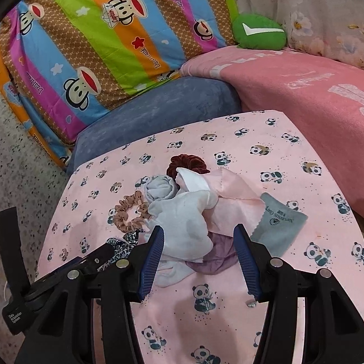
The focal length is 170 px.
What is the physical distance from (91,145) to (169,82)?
55.7 cm

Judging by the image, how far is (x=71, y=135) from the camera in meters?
0.763

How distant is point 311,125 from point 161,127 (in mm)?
467

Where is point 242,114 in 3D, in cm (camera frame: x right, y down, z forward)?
(14.2, -16.3, 38.1)

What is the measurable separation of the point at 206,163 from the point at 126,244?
0.617 ft

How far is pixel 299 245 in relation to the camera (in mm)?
162

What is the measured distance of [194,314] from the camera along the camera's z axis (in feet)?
0.508

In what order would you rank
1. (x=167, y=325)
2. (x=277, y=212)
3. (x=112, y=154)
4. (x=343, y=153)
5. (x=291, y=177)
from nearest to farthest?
(x=167, y=325)
(x=277, y=212)
(x=291, y=177)
(x=343, y=153)
(x=112, y=154)

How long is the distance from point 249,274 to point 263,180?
0.191 m

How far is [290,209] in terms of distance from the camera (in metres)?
0.191

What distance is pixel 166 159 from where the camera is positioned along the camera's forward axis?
1.147 feet

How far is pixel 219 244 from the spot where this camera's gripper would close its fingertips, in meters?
0.057

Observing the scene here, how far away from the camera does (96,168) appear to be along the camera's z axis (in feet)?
1.503

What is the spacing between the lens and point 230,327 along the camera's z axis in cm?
13.2

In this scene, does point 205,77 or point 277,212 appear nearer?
point 277,212

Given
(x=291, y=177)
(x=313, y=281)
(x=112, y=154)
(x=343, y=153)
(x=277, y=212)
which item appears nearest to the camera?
(x=313, y=281)

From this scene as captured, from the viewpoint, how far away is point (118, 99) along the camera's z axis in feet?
2.597

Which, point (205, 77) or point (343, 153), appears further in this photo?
point (205, 77)

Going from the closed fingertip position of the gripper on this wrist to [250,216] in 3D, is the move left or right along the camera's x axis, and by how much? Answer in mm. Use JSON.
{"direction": "right", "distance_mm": 51}

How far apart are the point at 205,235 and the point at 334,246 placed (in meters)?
0.164

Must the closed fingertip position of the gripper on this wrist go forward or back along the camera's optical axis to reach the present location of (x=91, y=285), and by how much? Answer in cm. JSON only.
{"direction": "back", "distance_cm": 6.0}

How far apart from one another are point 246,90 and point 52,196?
0.917m

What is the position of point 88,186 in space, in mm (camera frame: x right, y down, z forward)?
(-247, 10, 412)

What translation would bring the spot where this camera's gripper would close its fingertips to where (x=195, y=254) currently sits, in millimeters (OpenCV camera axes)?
(-1, 31, 36)

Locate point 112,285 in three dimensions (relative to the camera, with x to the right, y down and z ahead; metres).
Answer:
(-0.032, 0.045, 0.063)

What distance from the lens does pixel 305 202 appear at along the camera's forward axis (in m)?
0.192

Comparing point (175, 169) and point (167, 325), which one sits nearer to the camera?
point (167, 325)
